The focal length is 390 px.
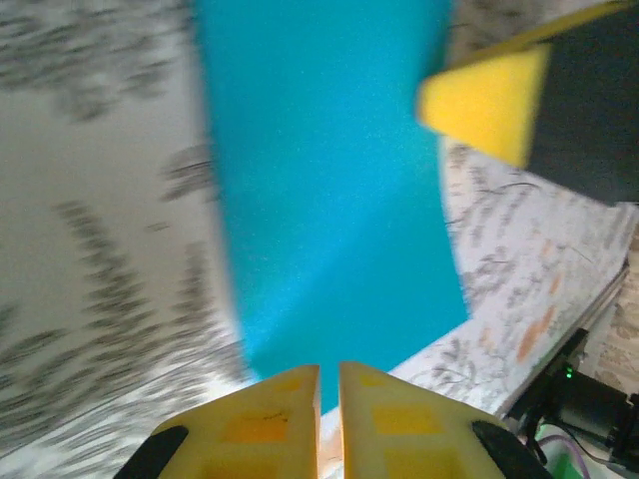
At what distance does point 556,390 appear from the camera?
0.400 meters

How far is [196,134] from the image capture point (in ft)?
0.283

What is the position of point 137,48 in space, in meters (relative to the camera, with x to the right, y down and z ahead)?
(-0.035, -0.037, 0.074)

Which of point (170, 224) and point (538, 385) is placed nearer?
point (170, 224)

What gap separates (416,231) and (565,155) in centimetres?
6.0

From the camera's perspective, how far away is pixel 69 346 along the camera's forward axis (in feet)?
0.266

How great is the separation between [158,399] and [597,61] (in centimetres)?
14.7

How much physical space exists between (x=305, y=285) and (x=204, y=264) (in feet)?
0.122

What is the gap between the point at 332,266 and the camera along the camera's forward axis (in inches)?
5.15

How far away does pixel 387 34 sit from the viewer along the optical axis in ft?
0.384

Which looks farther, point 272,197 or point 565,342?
point 565,342

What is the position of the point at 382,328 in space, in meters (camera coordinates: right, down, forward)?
(0.025, 0.037, 0.164)

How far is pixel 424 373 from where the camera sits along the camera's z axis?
206mm

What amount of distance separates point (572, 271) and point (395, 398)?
37.1 centimetres

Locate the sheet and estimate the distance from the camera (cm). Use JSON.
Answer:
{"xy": [319, 189], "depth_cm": 11.7}

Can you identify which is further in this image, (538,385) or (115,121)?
(538,385)

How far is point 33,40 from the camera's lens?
0.208 feet

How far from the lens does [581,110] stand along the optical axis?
0.109 m
